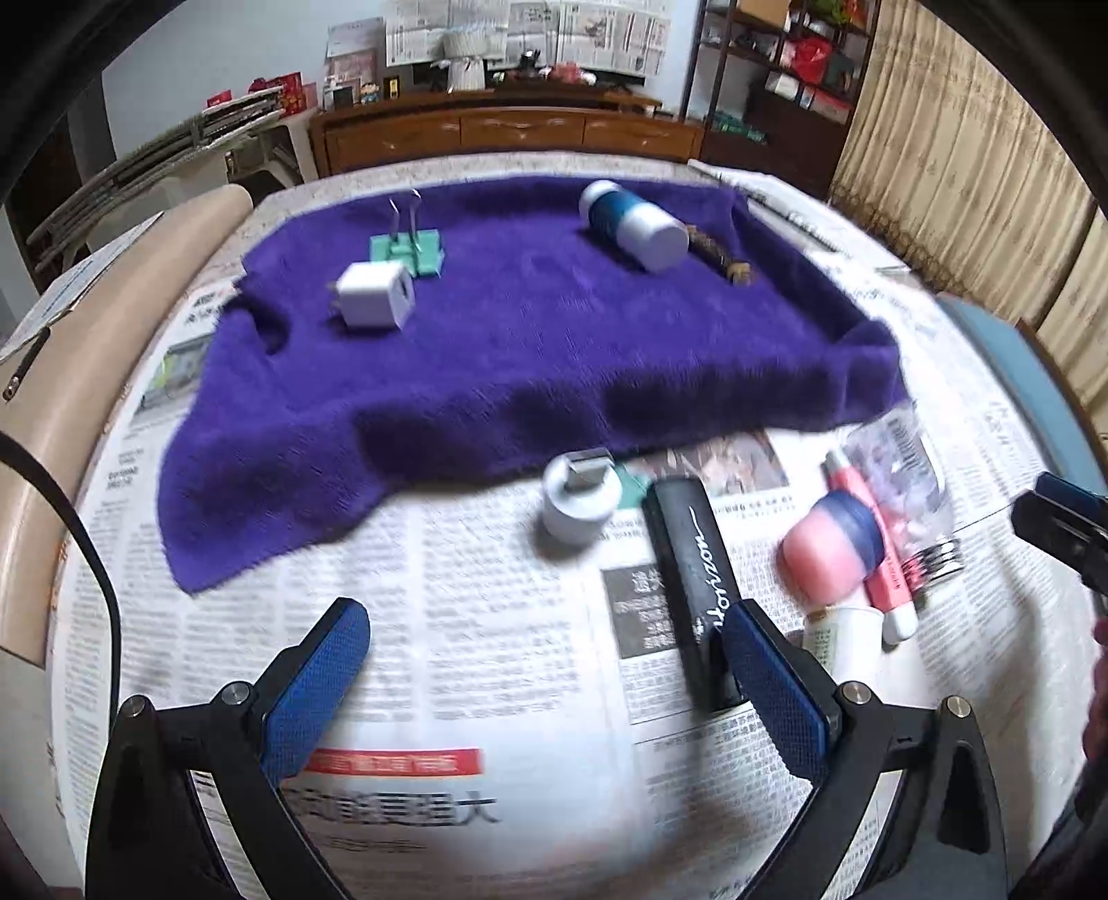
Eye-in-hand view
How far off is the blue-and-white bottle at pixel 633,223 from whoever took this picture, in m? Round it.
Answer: 0.21m
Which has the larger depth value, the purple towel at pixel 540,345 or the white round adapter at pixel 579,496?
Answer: The purple towel
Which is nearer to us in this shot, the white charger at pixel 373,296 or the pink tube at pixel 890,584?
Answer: The pink tube
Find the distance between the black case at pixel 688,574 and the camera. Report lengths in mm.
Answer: 124mm
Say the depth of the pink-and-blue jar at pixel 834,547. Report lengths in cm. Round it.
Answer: 12cm
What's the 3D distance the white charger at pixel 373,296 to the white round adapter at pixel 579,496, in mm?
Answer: 136mm
